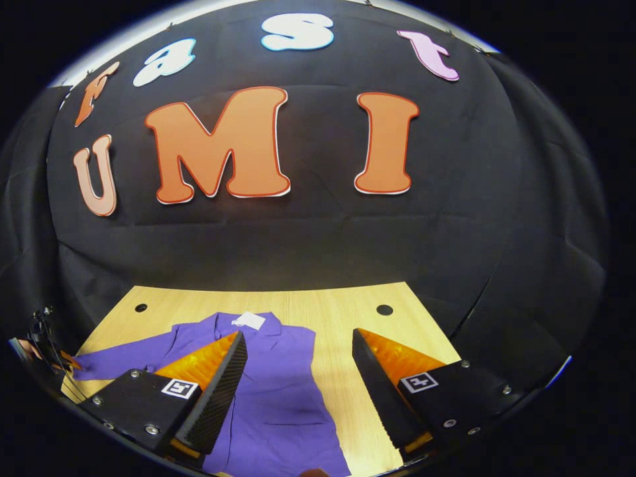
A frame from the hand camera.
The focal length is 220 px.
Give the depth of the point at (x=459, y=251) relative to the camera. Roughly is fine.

Approximately 26 inches

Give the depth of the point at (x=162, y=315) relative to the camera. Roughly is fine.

Approximately 21 inches

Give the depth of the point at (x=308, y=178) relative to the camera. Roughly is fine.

Approximately 19 inches

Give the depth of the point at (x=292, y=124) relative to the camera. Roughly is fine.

Approximately 16 inches

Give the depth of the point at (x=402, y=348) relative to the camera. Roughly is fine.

Approximately 4 inches

